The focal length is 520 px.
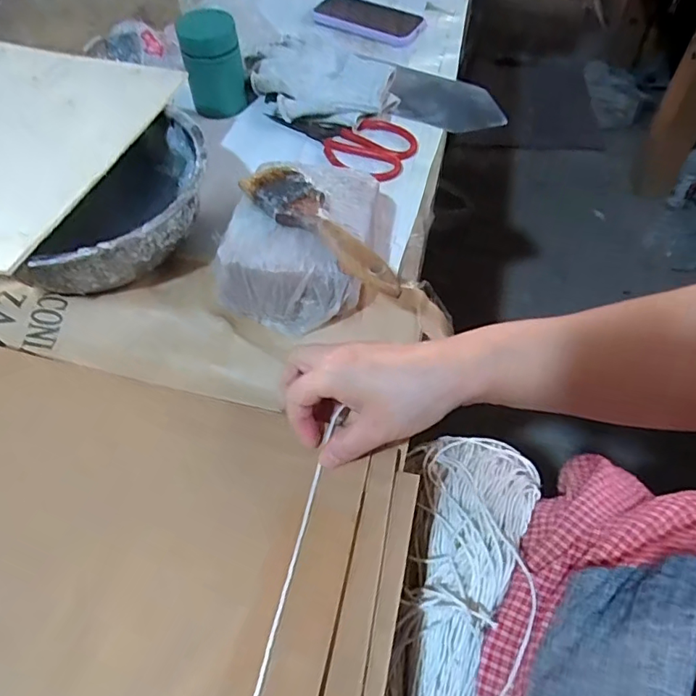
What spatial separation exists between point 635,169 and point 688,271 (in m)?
0.317

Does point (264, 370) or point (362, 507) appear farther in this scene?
point (264, 370)

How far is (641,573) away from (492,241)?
4.075 ft

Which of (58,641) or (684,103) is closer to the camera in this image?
(58,641)

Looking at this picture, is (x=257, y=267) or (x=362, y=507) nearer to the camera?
(x=362, y=507)

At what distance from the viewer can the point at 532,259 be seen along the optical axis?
143.8 centimetres

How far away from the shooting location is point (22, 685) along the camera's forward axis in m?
0.287

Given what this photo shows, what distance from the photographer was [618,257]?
143.4cm

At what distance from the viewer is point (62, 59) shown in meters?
0.535

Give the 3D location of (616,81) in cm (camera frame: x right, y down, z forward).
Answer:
(95.7, -94.9, 185.5)

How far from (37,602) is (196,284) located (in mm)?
260

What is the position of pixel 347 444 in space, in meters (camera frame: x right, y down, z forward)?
(0.000, 0.062, 0.334)

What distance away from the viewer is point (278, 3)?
2.585 feet

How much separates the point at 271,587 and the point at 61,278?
0.288 meters

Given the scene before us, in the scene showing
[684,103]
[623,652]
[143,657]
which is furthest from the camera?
[684,103]

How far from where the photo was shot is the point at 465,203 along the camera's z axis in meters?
1.528

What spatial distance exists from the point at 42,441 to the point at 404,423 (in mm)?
263

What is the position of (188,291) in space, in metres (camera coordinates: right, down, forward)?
(-0.140, -0.050, 0.455)

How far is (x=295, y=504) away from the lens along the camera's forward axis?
0.341 meters

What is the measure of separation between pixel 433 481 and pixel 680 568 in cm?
18.6

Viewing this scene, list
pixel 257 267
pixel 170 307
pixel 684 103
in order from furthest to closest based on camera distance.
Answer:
pixel 684 103
pixel 170 307
pixel 257 267

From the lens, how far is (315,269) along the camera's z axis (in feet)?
1.282

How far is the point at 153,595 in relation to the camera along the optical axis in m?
0.319
